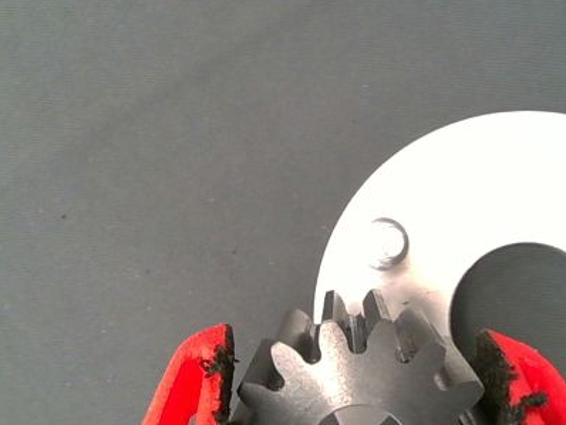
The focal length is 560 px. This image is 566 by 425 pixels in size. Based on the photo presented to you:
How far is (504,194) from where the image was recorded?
174 mm

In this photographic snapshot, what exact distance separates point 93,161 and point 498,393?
6.27 inches

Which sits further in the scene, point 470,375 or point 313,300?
point 313,300

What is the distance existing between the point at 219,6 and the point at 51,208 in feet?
0.304

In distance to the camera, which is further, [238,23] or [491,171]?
[238,23]

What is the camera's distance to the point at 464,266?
173mm

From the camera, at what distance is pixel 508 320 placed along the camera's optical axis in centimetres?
17.6

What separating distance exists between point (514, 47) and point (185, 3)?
0.378 feet

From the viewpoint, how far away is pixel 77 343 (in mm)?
192

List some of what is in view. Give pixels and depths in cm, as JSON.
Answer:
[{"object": "flat round silver disc", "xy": [505, 188], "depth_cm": 17.4}]

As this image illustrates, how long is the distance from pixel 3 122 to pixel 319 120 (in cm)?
11.4

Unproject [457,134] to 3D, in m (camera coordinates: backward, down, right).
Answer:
(-0.178, -0.025, 0.057)

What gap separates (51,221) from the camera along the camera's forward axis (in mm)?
197

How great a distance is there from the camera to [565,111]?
0.181 m

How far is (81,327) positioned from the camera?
0.193 metres

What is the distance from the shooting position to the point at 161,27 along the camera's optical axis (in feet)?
0.649

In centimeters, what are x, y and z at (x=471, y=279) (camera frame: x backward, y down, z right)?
(-17.8, 2.2, 6.1)

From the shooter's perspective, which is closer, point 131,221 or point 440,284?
point 440,284
